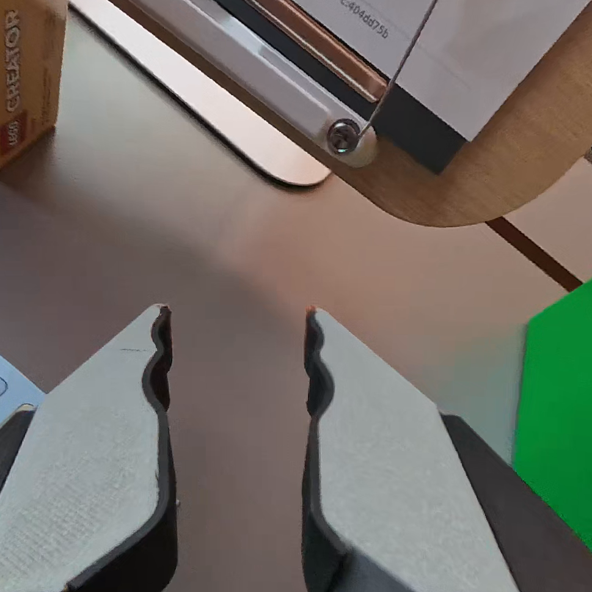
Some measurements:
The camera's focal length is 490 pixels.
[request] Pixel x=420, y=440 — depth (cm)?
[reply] Maybe 8.8 centimetres.
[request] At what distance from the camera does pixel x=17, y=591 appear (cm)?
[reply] It's roughly 5.5 centimetres from the lens.
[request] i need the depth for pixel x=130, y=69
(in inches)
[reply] The camera is 10.1 inches from pixel x=130, y=69.
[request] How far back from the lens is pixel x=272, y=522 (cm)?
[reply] About 17.3 centimetres.
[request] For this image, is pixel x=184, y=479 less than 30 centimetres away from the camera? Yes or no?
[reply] yes
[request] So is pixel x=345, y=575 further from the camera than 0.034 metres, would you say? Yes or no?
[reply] yes
